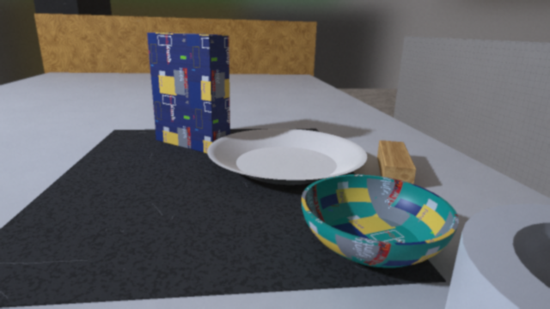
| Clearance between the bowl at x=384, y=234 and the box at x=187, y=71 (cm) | 16.4 |
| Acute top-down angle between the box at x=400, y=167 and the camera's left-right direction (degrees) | 78 |
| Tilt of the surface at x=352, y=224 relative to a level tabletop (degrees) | 0 |
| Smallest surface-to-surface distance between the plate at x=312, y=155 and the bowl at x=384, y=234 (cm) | 2.9 |
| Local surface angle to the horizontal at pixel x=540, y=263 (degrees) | 90 |
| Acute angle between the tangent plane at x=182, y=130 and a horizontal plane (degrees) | 90 |
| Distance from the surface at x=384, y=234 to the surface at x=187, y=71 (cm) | 25.2 |
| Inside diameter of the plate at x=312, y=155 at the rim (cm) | 14.4 |
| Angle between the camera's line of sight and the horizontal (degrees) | 19 |
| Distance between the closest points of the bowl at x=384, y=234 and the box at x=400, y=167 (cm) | 5.9 |
